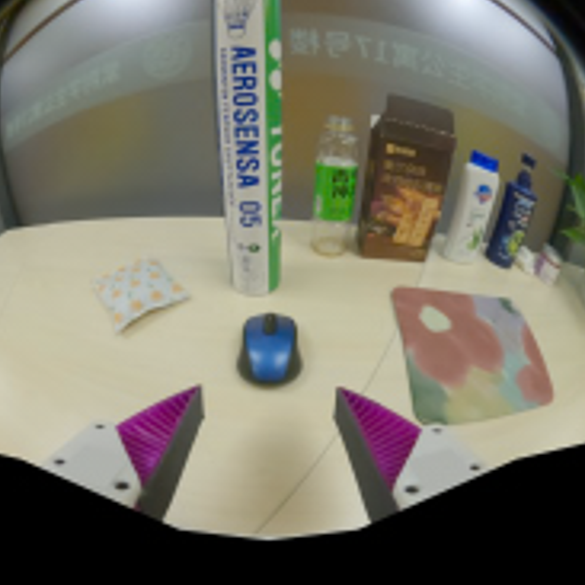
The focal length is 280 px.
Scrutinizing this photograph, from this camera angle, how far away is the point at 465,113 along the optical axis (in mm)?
421

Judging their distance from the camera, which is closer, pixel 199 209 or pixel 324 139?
pixel 324 139

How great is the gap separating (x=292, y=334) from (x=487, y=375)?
0.244m

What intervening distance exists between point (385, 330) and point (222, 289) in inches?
8.50

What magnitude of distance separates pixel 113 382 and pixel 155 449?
208mm

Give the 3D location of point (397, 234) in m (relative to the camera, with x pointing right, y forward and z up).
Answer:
(0.164, 0.404, 0.087)

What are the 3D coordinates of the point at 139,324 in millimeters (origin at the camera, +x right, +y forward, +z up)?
(-189, 308, -41)

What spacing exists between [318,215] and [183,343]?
25.6 cm

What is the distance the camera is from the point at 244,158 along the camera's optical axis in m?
0.246

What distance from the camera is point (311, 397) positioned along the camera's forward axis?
25.3cm

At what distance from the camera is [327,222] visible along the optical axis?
397 mm

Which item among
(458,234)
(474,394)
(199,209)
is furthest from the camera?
(199,209)

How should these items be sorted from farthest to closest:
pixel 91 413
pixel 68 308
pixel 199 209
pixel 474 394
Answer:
pixel 199 209 → pixel 68 308 → pixel 474 394 → pixel 91 413

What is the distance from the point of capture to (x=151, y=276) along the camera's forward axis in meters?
0.347

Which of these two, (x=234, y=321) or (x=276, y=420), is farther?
(x=234, y=321)

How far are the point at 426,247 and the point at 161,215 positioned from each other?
2.046 feet

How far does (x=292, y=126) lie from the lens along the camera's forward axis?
0.500m

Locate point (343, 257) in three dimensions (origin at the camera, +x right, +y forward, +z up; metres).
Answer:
(0.082, 0.437, 0.055)

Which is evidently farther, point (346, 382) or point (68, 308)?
point (68, 308)

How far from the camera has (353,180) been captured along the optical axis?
14.22 inches

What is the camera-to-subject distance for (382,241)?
0.413m

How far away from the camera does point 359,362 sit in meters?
0.286

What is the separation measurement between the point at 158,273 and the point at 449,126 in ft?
1.513
